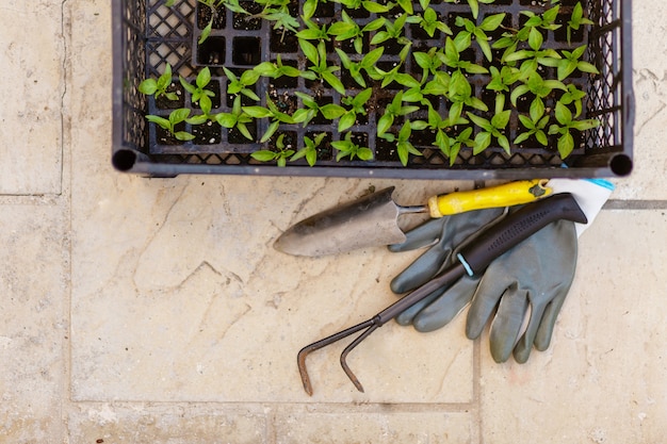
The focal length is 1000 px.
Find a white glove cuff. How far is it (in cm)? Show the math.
Pixel: (585, 196)
Edges: (550, 179), (601, 207)
Size in pixels = sqrt((601 - 550)^2 + (207 - 179)^2) = 58 px
Actual size ≈ 6.3 cm
Distance from the camera = focal length * actual size / size in pixels = 1000 * 6.3 / 58 = 108.6 cm
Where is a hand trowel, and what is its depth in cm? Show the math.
Pixel: (385, 218)
Edges: (274, 244), (545, 184)
Size in pixels = sqrt((545 - 274)^2 + (244 - 184)^2) = 278 px
Actual size ≈ 30.1 cm
Distance from the camera = focal length * actual size / size in pixels = 1000 * 30.1 / 278 = 108.3 cm
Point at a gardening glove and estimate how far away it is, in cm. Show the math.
Pixel: (520, 283)
Edges: (467, 334), (612, 187)
Size in pixels = sqrt((612 - 467)^2 + (334 - 187)^2) = 206 px
Actual size ≈ 22.7 cm
Distance from the camera = focal length * actual size / size in pixels = 1000 * 22.7 / 206 = 110.2 cm
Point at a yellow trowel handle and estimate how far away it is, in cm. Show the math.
Pixel: (488, 197)
Edges: (428, 208), (549, 187)
Size in pixels = sqrt((549 - 428)^2 + (208 - 187)^2) = 123 px
Actual size ≈ 13.0 cm
Distance from the camera = focal length * actual size / size in pixels = 1000 * 13.0 / 123 = 105.7 cm
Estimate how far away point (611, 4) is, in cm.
101.3
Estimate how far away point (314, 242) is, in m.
1.093
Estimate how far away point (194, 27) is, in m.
1.028
